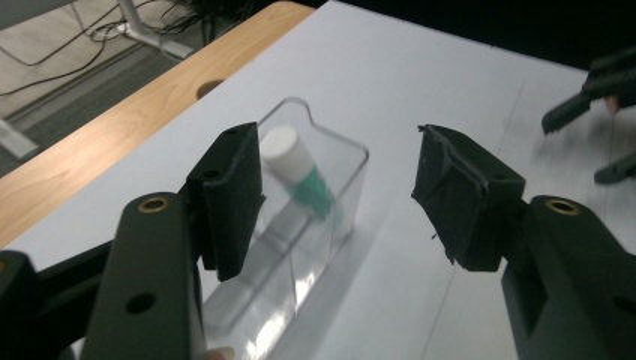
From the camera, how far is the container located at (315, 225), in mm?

153 mm.

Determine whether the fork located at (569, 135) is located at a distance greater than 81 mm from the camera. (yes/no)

I'd need a view that shows the fork, and this one doesn't.

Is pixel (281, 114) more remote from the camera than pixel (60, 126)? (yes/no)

no

